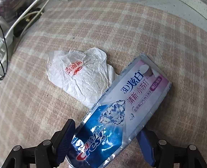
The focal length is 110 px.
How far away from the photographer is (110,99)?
0.113m

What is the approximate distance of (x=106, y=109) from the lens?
110 mm

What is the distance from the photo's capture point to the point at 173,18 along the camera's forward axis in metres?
0.160

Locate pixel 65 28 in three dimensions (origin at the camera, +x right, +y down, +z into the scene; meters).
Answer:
(-0.076, -0.113, 0.194)

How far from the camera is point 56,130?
127 millimetres

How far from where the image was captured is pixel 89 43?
167 millimetres

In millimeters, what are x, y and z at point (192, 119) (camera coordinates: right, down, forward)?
(114, 43, 100)

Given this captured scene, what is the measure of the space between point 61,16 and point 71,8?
0.107 ft

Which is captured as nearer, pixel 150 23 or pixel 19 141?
pixel 19 141

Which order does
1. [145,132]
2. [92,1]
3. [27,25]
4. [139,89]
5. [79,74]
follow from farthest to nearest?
[27,25], [92,1], [79,74], [139,89], [145,132]

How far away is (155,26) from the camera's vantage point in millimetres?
161

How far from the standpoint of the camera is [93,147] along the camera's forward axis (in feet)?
0.308

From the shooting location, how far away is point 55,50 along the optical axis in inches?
6.91

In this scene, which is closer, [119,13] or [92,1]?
[119,13]

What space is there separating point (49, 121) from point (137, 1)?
1.048 ft

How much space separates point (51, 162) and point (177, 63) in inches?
7.20

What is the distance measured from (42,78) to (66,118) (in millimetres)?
82

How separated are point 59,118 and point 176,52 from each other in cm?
19.5

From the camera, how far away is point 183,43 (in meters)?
0.142

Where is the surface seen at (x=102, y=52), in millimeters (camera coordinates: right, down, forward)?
(-1, -44, 149)

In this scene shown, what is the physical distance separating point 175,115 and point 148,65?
2.75 inches

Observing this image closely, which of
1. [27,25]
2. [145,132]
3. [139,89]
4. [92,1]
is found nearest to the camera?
[145,132]

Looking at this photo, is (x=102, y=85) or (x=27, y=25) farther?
(x=27, y=25)
